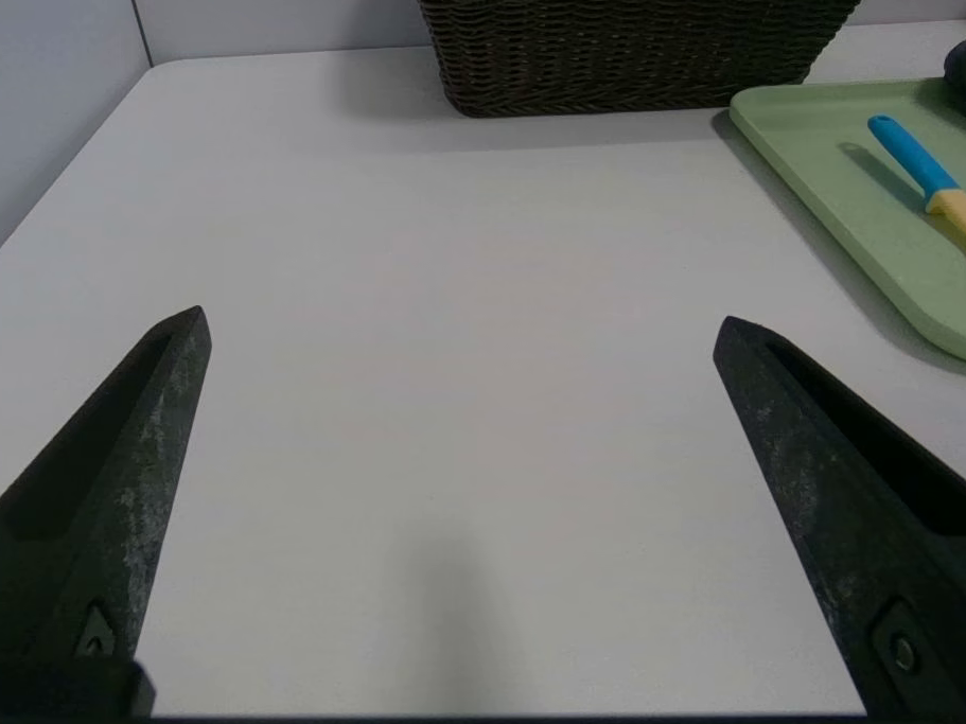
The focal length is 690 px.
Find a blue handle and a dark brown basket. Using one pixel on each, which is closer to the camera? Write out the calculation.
Blue handle: at (901, 144), depth ≈ 36.0 cm
Dark brown basket: at (562, 38), depth ≈ 40.9 cm
Compare the depths: 36.0 < 40.9
Answer: blue handle
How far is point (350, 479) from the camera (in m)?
0.236
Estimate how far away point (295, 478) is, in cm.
23.7
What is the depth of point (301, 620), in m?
0.198
